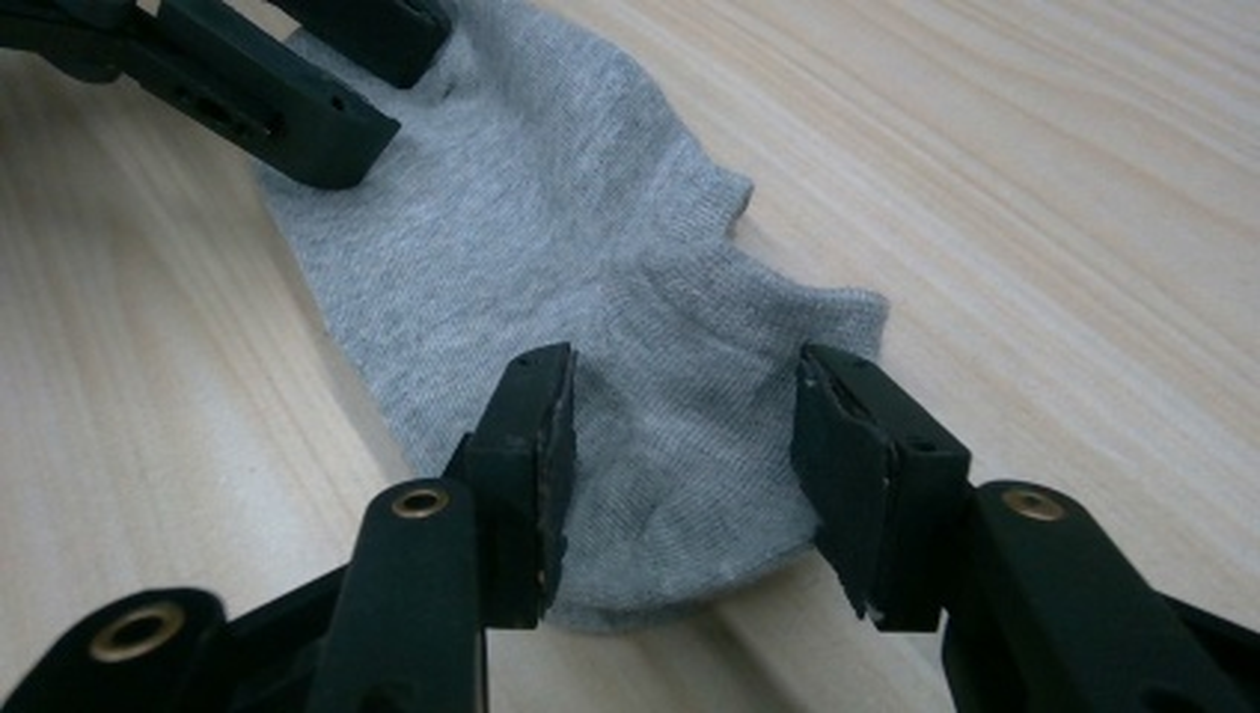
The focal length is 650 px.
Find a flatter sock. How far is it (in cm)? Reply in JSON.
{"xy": [527, 233], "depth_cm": 11.9}
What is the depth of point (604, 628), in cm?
10.1
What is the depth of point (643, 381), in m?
0.097
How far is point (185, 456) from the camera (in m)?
0.124
